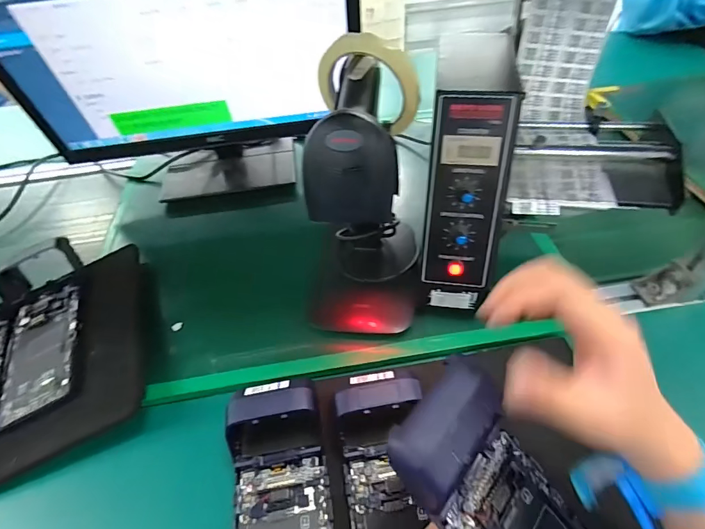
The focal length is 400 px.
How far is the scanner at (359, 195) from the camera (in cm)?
38.6
